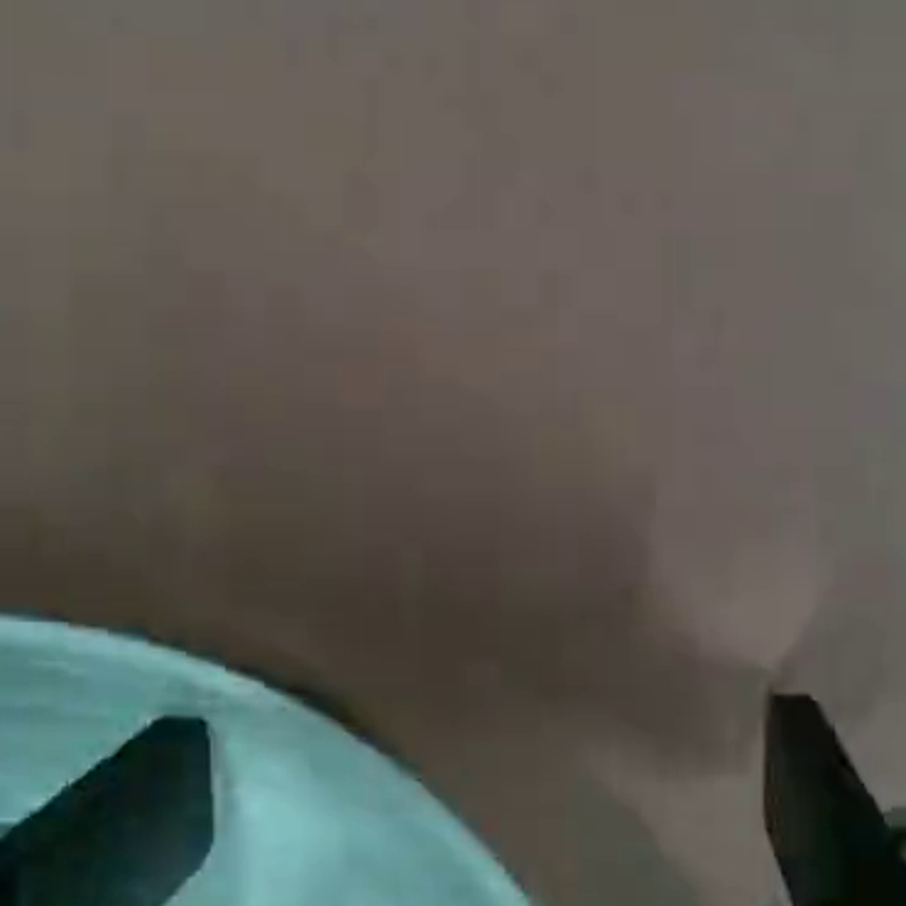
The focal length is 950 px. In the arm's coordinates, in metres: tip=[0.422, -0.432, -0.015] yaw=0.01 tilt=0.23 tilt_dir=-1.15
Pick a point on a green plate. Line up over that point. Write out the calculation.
Green plate: pixel (331, 841)
Where the gripper would land: (492, 708)
Error right in the image ≈ -0.026 m
Error up in the image ≈ -0.014 m
Image right, in the arm's axes = (cos(yaw), sin(yaw)) = (cos(0.01), sin(0.01)) = (1.000, 0.010)
Image up, in the arm's axes = (-sin(yaw), cos(yaw)) = (-0.010, 1.000)
Move = error right * image right + error up * image up = -0.026 * (1.000, 0.010) + (-0.014) * (-0.010, 1.000) = (-0.026, -0.014) m
New position = tip + move = (0.422, -0.432) + (-0.026, -0.014) = (0.396, -0.446) m
Distance to move = sqrt((-0.026)^2 + (-0.014)^2) = 0.030 m
Lined up already (within 0.02 m)? 0.030 >= 0.02, so no
